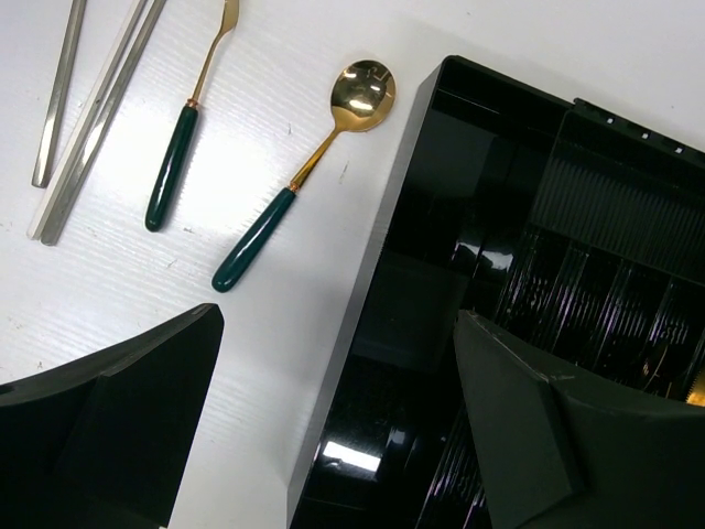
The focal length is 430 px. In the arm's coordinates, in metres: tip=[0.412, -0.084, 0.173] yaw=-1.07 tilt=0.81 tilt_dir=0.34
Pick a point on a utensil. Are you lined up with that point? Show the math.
Utensil: pixel (364, 94)
Spot straight below the gripper: (306, 272)
Gap right in the image ≈ 0.034 m
Gap up in the image ≈ 0.117 m
Image right, in the arm's axes = (cos(yaw), sin(yaw)) = (cos(-1.07), sin(-1.07)) = (0.480, -0.877)
Image up, in the arm's axes = (-sin(yaw), cos(yaw)) = (0.877, 0.480)
Move = gap right * image right + gap up * image up = 0.034 * (0.480, -0.877) + 0.117 * (0.877, 0.480) = (0.119, 0.026) m
New position = tip + move = (0.412, -0.084) + (0.119, 0.026) = (0.531, -0.058) m
Length of the move = sqrt(0.119^2 + 0.026^2) = 0.122 m
Lined up (within 0.02 m)? 0.122 >= 0.02, so no
